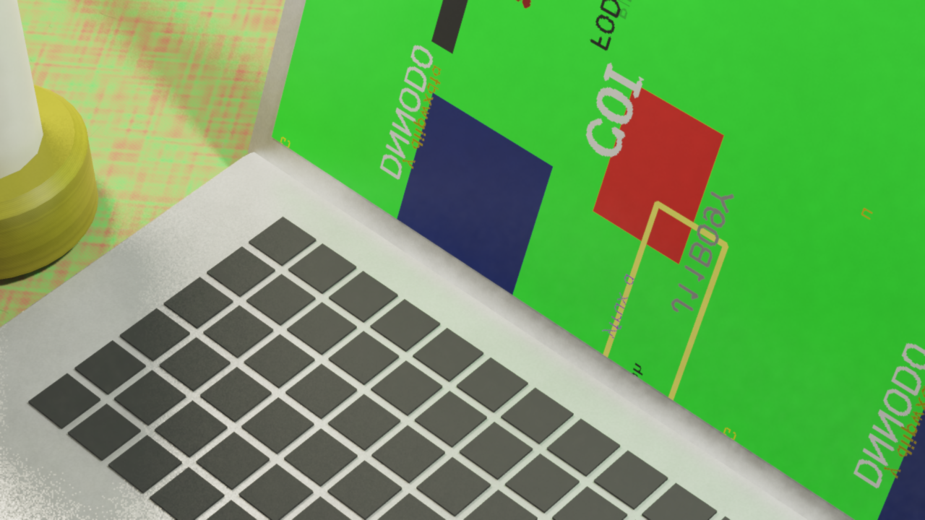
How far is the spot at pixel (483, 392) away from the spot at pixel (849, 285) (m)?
About 0.127 metres

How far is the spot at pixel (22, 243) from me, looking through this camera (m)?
About 0.791 metres

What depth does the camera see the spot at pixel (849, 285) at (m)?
About 0.686 metres

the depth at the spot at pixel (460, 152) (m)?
About 0.768 metres

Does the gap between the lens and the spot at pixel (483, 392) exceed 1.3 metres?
No

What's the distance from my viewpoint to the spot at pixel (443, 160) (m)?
About 0.774 metres

